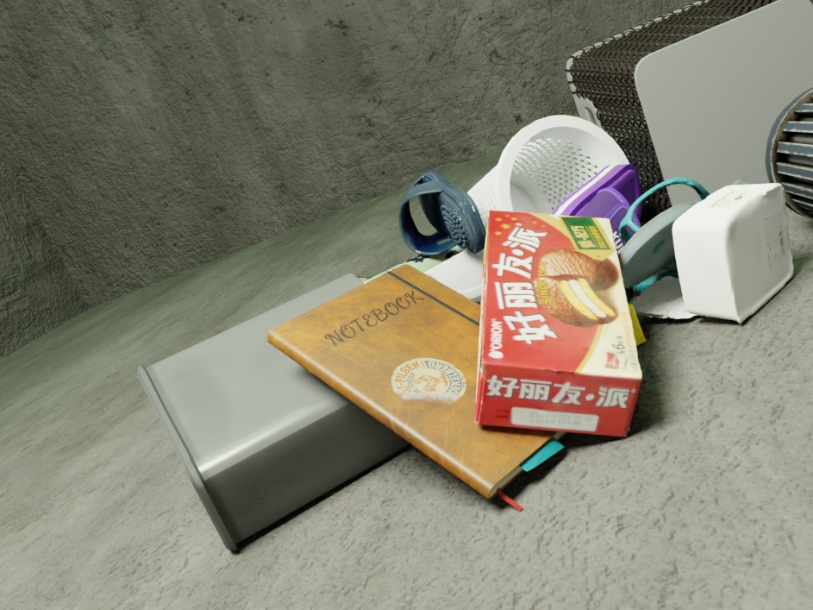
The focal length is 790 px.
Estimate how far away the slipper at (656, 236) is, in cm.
79.5
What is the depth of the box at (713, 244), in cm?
72.9
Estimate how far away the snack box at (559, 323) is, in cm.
64.5
